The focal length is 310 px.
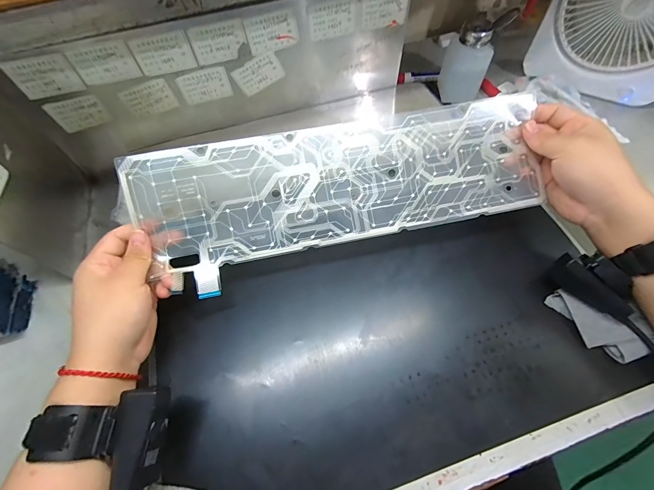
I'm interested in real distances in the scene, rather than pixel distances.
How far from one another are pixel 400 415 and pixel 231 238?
23.6 centimetres

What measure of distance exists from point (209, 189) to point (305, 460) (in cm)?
26.8

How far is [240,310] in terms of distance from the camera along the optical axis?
0.34 m

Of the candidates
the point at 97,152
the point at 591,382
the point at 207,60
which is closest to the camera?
the point at 591,382

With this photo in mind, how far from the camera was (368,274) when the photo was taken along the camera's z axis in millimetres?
344

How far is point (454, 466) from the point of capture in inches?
10.42

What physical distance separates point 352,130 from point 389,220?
0.338 feet

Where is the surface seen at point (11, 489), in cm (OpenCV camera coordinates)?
(-21.3, 16.5, 20.8)

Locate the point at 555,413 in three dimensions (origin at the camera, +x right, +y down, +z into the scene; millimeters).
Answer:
(206, 153, 279)

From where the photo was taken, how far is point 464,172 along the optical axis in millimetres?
338

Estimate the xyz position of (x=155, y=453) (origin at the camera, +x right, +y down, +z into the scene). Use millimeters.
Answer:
(-134, 163, 242)

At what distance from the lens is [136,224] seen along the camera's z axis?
0.30 metres

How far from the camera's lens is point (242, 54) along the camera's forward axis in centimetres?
36.7

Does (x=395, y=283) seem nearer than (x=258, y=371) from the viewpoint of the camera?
No

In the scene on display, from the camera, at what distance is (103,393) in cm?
25.3

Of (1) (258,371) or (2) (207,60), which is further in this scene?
(2) (207,60)

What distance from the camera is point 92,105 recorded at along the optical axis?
0.37 m

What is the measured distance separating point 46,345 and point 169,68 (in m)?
0.35

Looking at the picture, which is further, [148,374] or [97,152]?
[97,152]

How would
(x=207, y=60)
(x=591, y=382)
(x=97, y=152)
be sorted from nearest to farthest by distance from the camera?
(x=591, y=382), (x=207, y=60), (x=97, y=152)

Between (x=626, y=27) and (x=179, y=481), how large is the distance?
0.74 m

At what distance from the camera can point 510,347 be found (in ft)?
1.01

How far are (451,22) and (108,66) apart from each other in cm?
62.0
